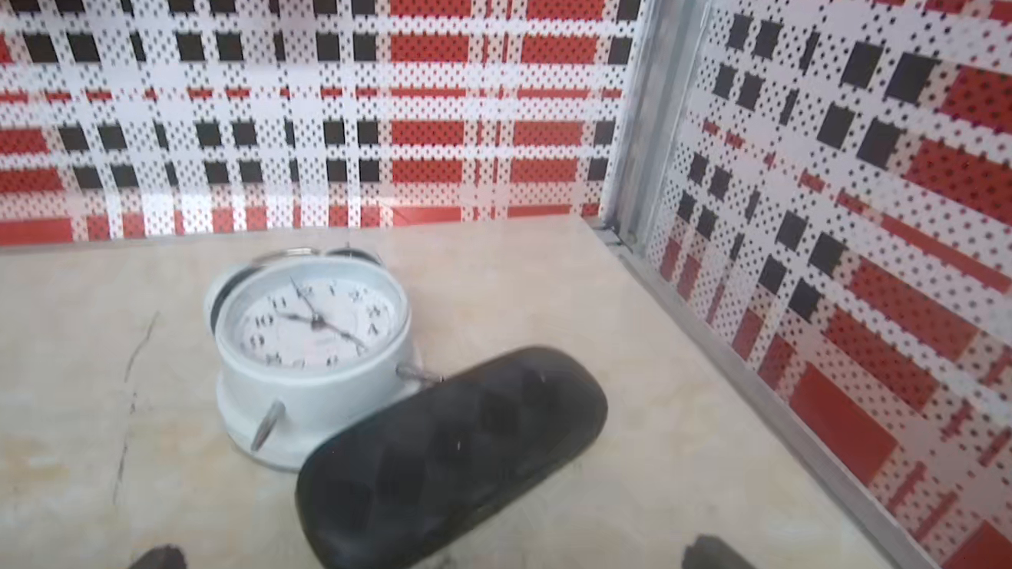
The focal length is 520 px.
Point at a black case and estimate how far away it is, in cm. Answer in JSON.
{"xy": [444, 463], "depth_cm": 23.1}
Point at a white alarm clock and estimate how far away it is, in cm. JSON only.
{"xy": [316, 353], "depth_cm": 26.3}
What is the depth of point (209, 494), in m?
0.250
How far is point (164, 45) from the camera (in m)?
0.425
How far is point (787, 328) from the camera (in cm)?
37.5
